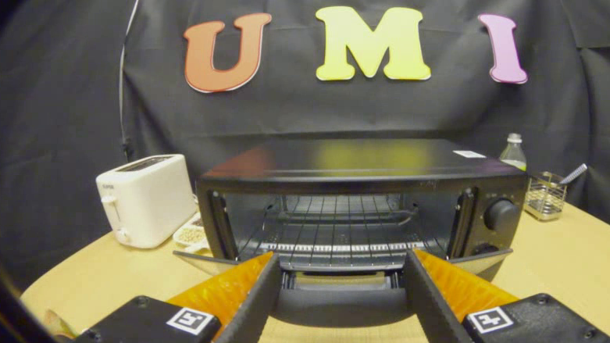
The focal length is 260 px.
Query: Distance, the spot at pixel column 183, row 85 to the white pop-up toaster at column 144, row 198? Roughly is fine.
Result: 520 mm
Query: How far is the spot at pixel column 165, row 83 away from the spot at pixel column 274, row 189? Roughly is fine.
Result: 786 mm
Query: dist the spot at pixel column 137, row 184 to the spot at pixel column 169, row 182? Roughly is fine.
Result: 90 mm
